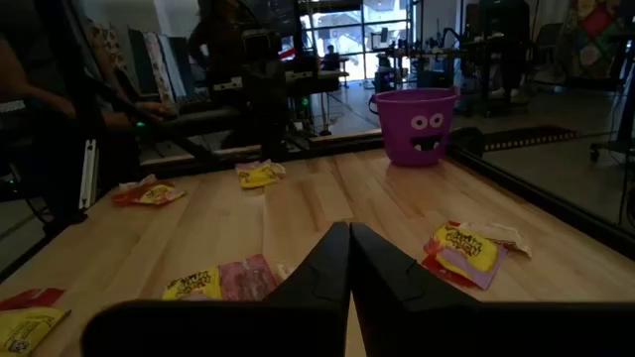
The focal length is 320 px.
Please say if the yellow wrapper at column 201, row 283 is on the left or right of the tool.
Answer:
Should be left.
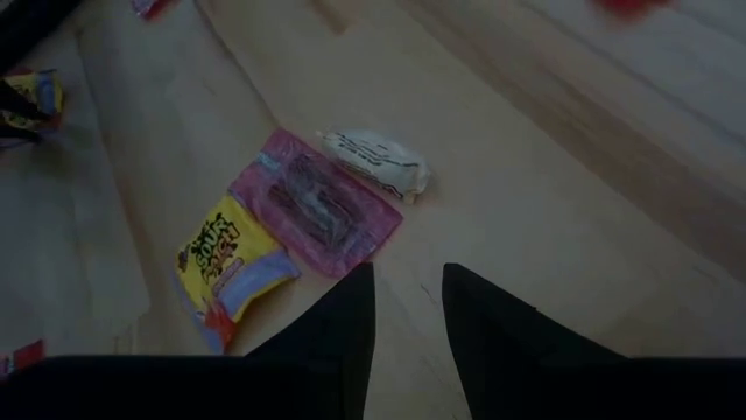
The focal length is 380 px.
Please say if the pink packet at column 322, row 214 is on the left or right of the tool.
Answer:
Should be left.
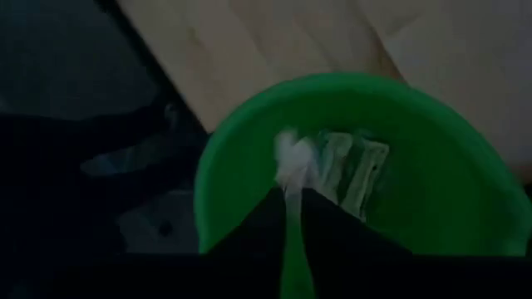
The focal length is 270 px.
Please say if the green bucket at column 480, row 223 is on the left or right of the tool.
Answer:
Should be right.
